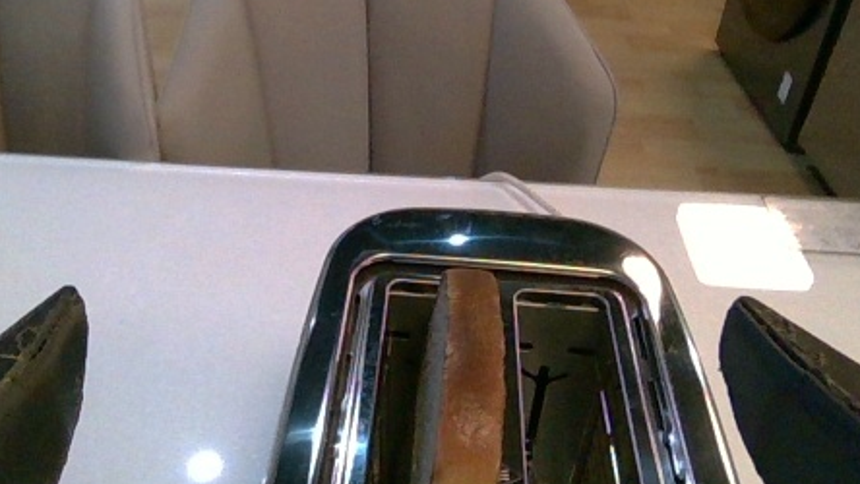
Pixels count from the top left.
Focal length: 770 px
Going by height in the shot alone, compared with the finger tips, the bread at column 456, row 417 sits lower.
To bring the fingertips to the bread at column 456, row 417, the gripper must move 25mm right, 106mm down and 75mm forward.
